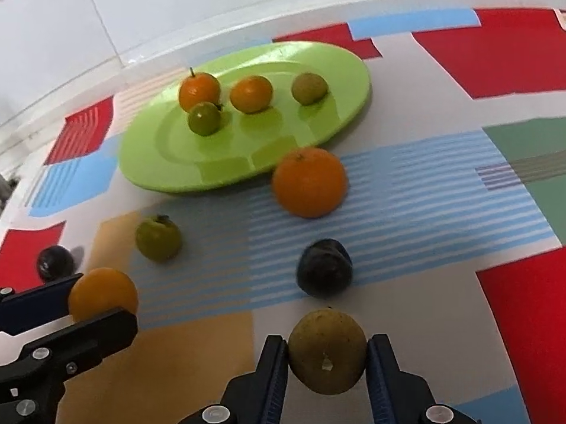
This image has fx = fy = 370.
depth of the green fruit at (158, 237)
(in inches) That's 7.6 in.
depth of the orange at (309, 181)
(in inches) That's 7.3 in.
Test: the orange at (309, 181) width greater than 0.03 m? yes
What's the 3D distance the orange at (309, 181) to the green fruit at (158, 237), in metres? About 0.092 m.
